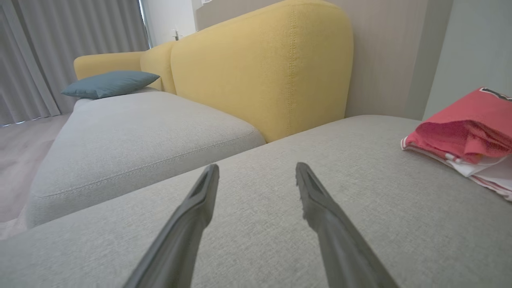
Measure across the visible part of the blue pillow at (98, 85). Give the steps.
True span ≈ 67.9 cm
Opposite edges: (61, 92), (159, 76)
Apparent span = sqrt((159 - 61)^2 + (92 - 76)^2) = 99 px
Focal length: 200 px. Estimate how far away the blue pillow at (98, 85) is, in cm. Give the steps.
Distance from the camera = focal length * true span / apparent span = 200 * 67.9 / 99 = 137.2 cm
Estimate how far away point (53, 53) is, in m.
2.398
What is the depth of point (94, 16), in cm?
251.1
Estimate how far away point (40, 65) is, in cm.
236.0
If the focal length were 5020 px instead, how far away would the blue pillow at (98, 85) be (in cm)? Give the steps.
Distance from the camera = focal length * true span / apparent span = 5020 * 67.9 / 99 = 3443.0 cm
